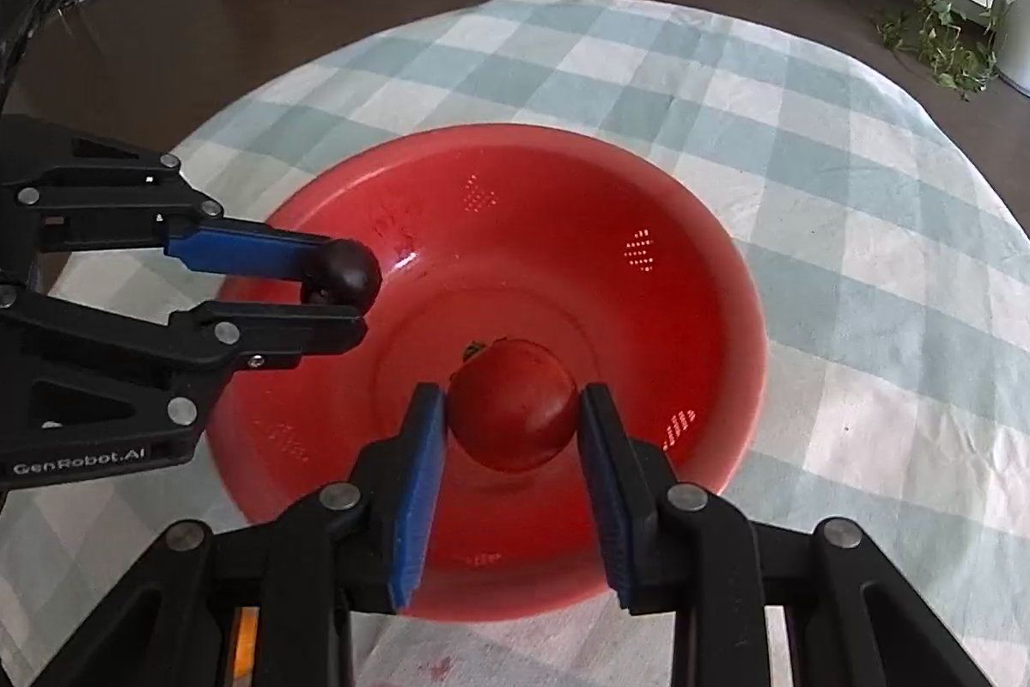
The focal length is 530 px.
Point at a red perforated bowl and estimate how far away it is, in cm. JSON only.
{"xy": [562, 240], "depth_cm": 23.7}
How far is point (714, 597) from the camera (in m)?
0.05
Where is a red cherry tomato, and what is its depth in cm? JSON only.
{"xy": [509, 403], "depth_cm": 11.2}
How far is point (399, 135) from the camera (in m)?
0.33
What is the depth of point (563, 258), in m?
0.24
